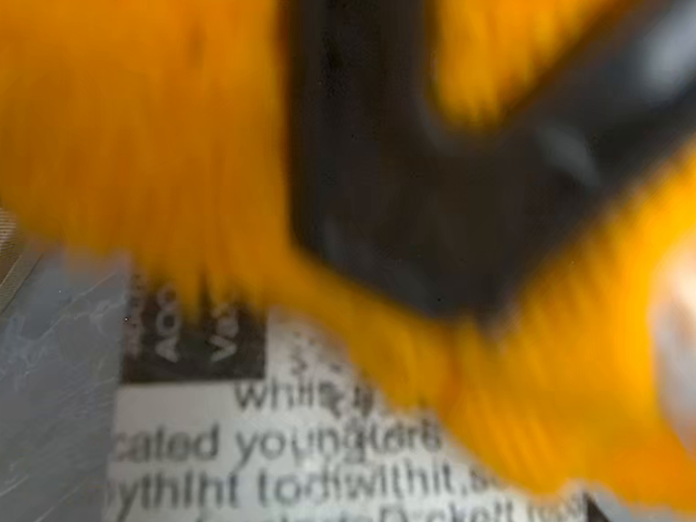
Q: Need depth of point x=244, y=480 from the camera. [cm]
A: 6.3
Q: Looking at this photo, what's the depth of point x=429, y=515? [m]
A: 0.064
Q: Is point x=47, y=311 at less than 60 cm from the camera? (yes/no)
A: yes
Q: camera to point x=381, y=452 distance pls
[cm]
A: 6.4
